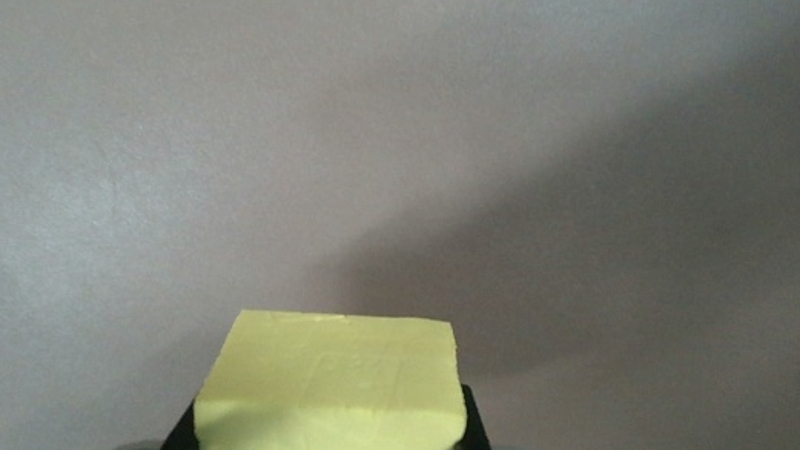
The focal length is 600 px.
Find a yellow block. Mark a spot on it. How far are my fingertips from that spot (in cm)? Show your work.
Where the fingertips would meet: at (336, 431), depth ≈ 16.4 cm
Yellow block: at (329, 415), depth ≈ 12.5 cm
Ahead = object depth - fingertip depth = 12.5 - 16.4 = -3.9 cm
Right of the fingertips ≈ 0.1 cm
Down from the fingertips ≈ -1.8 cm
Distance = √(ahead² + right² + down²) = √((-3.9)² + 0.1² + (-1.8)²) = 4.3 cm
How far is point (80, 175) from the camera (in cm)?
23.5
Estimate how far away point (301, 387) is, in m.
0.131
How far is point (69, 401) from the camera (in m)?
0.247
